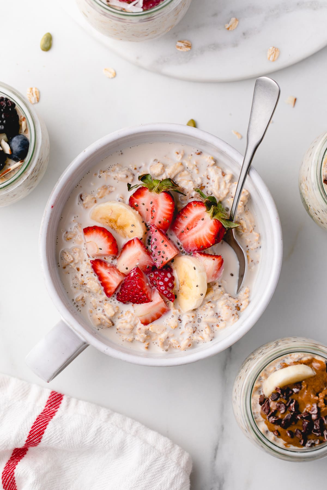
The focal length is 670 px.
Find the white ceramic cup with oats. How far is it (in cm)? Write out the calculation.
Position in the image: (79, 325)
Endpoints: (30, 366), (253, 168)
Size in the image = √((253 − 30)² + (366 − 168)²) = 298 px
Real size ≈ 19.0 cm
Depth = focal length × real size / size in the image = 670 × 19.0 / 298 = 42.7 cm
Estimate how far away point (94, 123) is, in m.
0.47
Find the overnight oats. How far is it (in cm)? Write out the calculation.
Position in the image: (157, 247)
Endpoints: (142, 144), (171, 348)
Size in the image = √((171 − 142)² + (348 − 144)²) = 206 px
Real size ≈ 13.6 cm
Depth = focal length × real size / size in the image = 670 × 13.6 / 206 = 44.2 cm
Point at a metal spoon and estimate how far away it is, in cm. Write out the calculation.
Position in the image: (254, 139)
Endpoints: (238, 292), (266, 76)
Size in the image = √((266 − 238)² + (292 − 76)²) = 218 px
Real size ≈ 13.6 cm
Depth = focal length × real size / size in the image = 670 × 13.6 / 218 = 41.8 cm
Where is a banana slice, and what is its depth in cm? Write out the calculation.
Position in the image: (189, 281)
Endpoints: (186, 255), (192, 309)
Size in the image = √((192 − 186)² + (309 − 255)²) = 54 px
Real size ≈ 3.5 cm
Depth = focal length × real size / size in the image = 670 × 3.5 / 54 = 43.4 cm
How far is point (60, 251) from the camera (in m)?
0.45
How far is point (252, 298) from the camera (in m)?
0.45
